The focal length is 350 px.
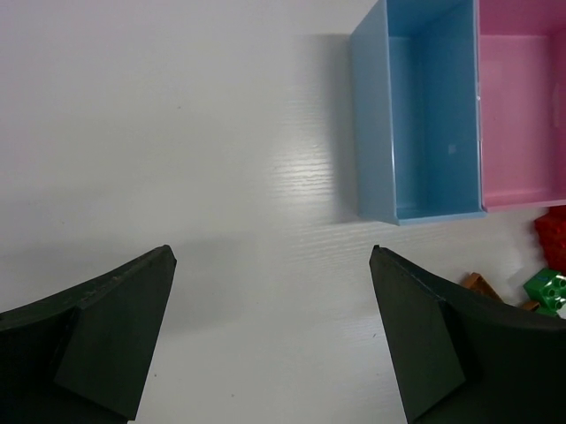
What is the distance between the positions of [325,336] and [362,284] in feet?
0.196

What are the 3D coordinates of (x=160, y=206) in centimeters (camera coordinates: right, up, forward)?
(-10.5, 0.5, 29.0)

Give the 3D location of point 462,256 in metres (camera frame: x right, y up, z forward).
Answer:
(0.176, -0.044, 0.345)

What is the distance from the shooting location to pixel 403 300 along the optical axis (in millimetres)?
110

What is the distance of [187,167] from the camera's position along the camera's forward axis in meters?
0.292

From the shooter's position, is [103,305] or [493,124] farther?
[493,124]

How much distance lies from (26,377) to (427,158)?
32.7cm

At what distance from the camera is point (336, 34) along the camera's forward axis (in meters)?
0.310

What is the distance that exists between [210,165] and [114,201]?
8.3 centimetres

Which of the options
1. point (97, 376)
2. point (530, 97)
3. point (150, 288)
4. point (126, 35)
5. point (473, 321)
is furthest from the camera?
point (530, 97)

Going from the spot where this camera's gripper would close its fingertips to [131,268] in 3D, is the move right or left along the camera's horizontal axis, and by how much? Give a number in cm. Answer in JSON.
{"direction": "left", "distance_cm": 4.6}

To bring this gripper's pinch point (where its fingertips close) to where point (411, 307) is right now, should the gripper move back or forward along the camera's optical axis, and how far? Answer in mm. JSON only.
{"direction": "back", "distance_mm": 46}

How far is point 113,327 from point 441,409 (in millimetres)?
91

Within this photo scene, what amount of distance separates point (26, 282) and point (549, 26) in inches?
20.28

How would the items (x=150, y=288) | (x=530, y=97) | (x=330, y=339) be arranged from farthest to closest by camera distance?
(x=530, y=97)
(x=330, y=339)
(x=150, y=288)

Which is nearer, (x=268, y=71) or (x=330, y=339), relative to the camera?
(x=268, y=71)

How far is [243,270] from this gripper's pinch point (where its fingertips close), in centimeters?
16.2

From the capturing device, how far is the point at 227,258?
30.2 centimetres

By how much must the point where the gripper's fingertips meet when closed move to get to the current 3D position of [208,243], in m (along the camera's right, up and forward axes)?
(-0.060, -0.008, 0.149)

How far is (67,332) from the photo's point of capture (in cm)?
7.8

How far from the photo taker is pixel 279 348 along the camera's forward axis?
31.5 cm

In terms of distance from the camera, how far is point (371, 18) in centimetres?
26.4

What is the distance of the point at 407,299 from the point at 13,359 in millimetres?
98

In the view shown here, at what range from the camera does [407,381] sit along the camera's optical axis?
10.8 centimetres

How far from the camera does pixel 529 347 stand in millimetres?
54

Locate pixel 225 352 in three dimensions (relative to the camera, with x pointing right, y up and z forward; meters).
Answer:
(-0.054, -0.125, 0.306)

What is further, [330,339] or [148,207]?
[330,339]
